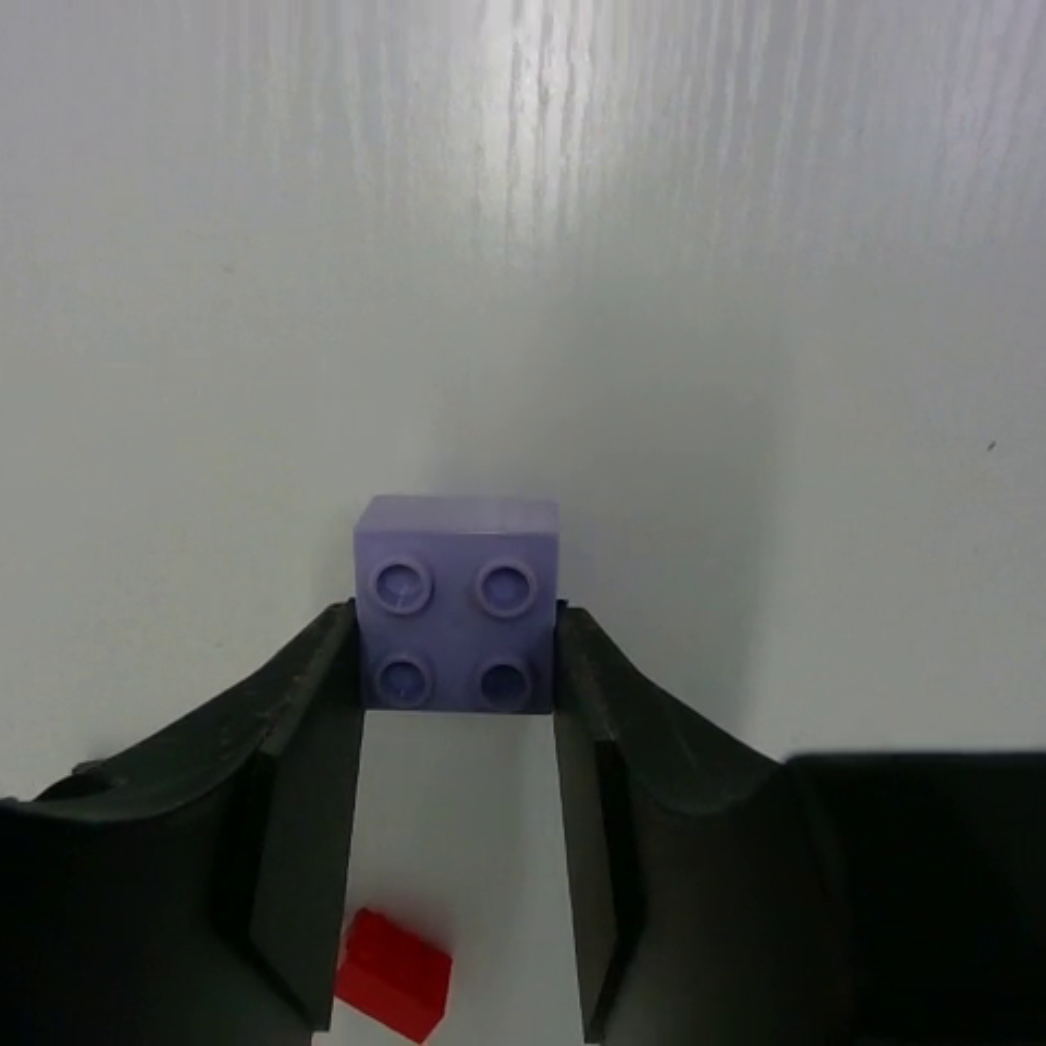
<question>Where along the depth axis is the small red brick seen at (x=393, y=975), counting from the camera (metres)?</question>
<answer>0.175 m.</answer>
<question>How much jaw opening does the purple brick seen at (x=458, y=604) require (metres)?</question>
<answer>0.031 m.</answer>
